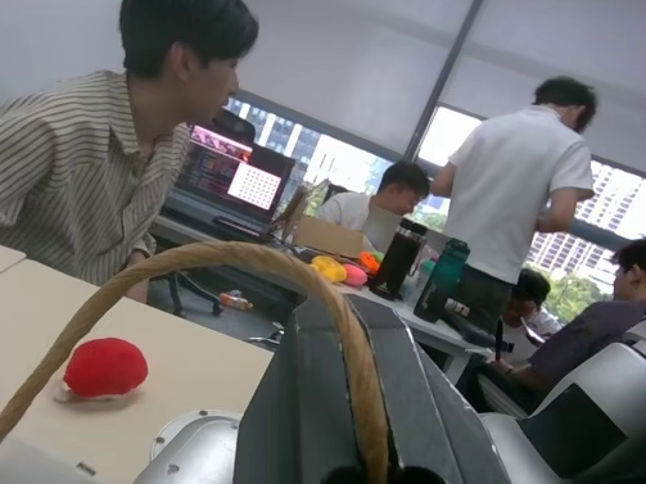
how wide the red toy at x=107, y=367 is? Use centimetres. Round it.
My estimate is 7 centimetres.
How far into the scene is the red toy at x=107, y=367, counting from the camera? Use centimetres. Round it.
Its depth is about 43 centimetres.
